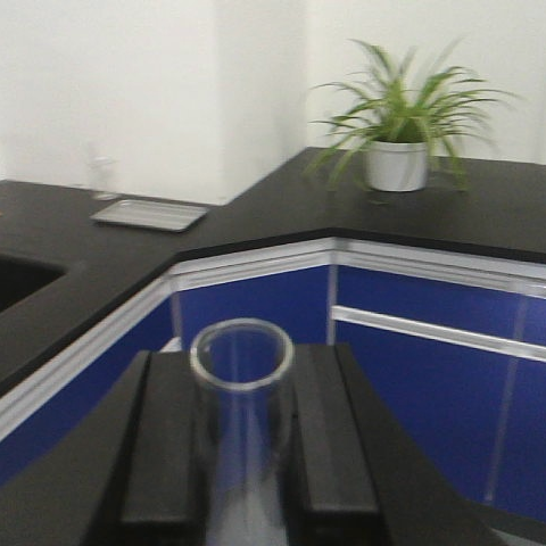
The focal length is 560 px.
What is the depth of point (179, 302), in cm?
116.5
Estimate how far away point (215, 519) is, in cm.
9.5
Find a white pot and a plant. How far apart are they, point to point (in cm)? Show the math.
White pot: at (395, 165), depth ≈ 139.1 cm
Plant: at (440, 113), depth ≈ 137.9 cm
Offset across the image ≈ 16.5 cm
Depth offset = 139.1 - 137.9 = 1.2 cm
Total distance = √(offset across the image² + depth offset²) = √(16.5² + 1.2²) = 16.5 cm
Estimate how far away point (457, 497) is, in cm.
7.4
